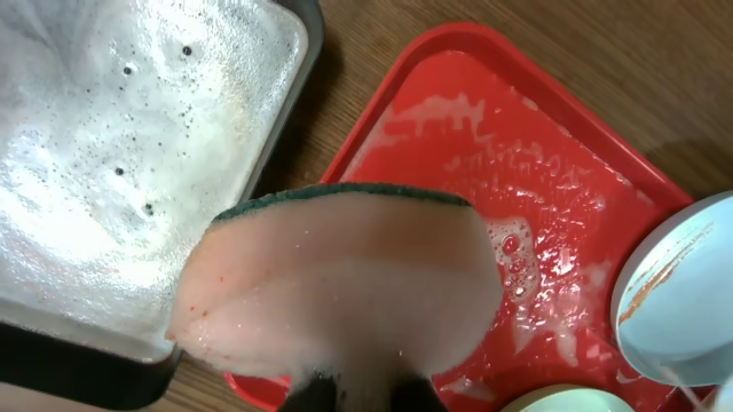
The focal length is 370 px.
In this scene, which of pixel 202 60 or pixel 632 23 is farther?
pixel 632 23

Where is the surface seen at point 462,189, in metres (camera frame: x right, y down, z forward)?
(0.066, -0.012, 0.261)

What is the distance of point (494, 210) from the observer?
0.884 ft

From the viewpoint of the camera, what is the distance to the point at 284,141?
0.24 m

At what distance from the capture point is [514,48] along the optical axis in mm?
229

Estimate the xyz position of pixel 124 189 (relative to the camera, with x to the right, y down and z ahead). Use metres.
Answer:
(-0.150, -0.011, 0.227)

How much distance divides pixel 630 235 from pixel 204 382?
34.9 cm

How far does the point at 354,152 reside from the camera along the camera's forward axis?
0.24 m

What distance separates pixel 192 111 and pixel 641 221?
0.34m

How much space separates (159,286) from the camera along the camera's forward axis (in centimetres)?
24.7

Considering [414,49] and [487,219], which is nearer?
[414,49]

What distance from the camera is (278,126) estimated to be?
0.724 feet

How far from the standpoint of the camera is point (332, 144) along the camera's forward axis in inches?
9.55

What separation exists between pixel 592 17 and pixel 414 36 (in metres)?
0.12

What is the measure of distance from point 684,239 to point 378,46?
10.74 inches

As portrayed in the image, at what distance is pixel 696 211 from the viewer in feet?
0.88
